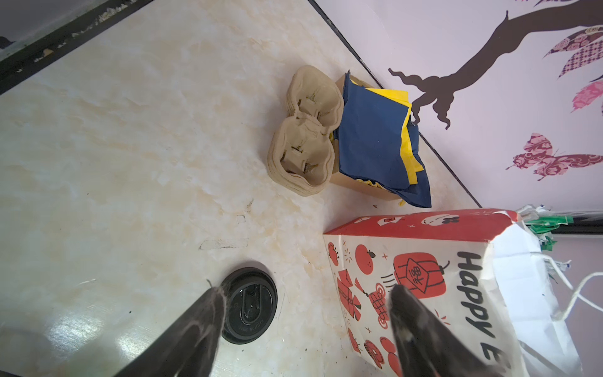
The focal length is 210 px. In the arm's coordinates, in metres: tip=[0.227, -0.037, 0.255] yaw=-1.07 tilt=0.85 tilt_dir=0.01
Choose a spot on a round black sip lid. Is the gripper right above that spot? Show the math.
Round black sip lid: pixel (250, 288)
Spot straight below the gripper: (220, 258)
Offset right in the picture ≈ 0.040 m
Offset up in the picture ≈ -0.038 m
Picture right, in the arm's axes = (cos(yaw), sin(yaw)) = (cos(-1.07), sin(-1.07)) = (0.480, -0.877)
Picture up, in the arm's axes = (-sin(yaw), cos(yaw)) = (0.877, 0.480)
Move = offset right · picture right + offset up · picture up = 0.040 · (0.480, -0.877) + (-0.038) · (0.877, 0.480) = (-0.014, -0.053) m
Target = tip + move = (0.227, -0.037) + (-0.014, -0.053) = (0.213, -0.090) m
Distance to move = √((-0.014)² + (-0.053)²) = 0.055 m
Lined up (within 0.02 m)? 0.055 ≥ 0.02, so no
